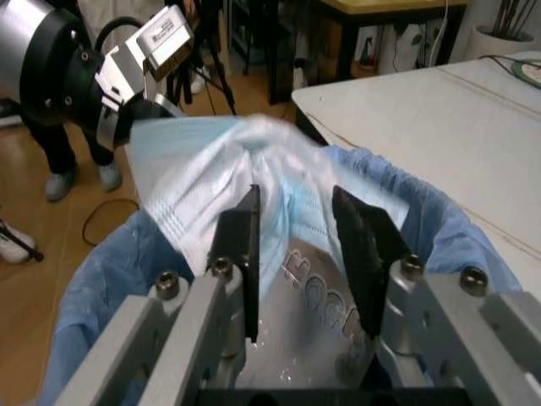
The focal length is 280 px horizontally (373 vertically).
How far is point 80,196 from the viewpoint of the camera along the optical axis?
1553 mm

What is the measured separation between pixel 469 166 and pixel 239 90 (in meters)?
2.229

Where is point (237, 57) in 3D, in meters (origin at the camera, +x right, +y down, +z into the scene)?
(-0.322, -1.172, 2.894)

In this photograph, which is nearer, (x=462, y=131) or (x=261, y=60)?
(x=462, y=131)

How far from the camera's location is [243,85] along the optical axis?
2.498 meters

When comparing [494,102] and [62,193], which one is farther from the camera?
[62,193]

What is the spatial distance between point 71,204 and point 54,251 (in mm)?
279

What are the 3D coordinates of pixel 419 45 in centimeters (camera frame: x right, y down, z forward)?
(137.4, -109.1, 246.2)

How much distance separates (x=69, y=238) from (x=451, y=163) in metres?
1.602

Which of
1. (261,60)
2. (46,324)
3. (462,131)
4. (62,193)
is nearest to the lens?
(462,131)

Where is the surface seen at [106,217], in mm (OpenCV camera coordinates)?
(-866, 49, 1459)

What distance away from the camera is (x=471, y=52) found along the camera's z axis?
1.987 meters

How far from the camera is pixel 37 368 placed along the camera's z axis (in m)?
0.983

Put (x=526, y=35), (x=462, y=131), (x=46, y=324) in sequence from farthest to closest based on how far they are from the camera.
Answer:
(x=526, y=35) > (x=46, y=324) > (x=462, y=131)

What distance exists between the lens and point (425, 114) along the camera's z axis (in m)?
0.521

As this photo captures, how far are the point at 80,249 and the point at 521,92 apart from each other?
1.676 metres

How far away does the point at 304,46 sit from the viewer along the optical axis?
199.8cm

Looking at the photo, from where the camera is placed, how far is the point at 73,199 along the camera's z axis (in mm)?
1540

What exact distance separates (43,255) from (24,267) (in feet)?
0.252

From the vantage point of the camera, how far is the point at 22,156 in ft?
5.893

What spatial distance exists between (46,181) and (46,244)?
459 millimetres

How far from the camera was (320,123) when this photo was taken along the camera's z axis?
49.6 cm

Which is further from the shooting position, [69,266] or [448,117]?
[69,266]
